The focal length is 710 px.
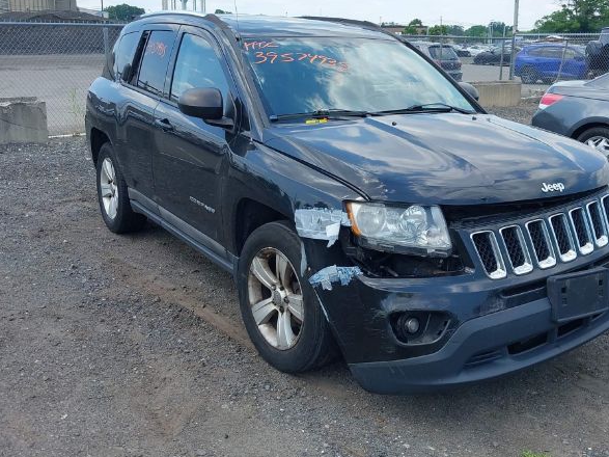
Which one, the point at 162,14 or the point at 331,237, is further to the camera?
the point at 162,14

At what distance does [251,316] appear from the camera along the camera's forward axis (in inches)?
154

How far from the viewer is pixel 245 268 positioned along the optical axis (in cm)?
387

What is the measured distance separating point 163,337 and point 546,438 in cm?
226

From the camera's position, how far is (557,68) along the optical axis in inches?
747

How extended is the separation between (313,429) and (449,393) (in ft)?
2.52

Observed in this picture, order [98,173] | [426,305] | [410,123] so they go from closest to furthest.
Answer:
[426,305]
[410,123]
[98,173]

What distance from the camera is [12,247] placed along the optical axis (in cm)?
596

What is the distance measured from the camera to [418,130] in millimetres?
3843

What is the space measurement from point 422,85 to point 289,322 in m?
1.94

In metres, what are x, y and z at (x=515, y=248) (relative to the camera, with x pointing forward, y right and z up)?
(3.19, 0.95, -0.09)

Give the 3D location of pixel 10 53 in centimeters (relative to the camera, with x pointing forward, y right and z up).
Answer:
(1639, -672, 401)

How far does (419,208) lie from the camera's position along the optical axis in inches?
122

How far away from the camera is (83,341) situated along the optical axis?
428cm

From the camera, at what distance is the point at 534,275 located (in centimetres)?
317

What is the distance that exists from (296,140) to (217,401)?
4.50ft

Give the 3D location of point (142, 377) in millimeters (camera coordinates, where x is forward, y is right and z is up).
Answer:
(3865, -866, -797)

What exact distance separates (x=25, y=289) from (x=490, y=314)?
3430 millimetres

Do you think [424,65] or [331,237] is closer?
[331,237]

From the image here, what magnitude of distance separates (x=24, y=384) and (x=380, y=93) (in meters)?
2.61

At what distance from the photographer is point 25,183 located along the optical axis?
8139mm

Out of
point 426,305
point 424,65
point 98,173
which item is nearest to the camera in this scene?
point 426,305

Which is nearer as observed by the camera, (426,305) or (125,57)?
(426,305)
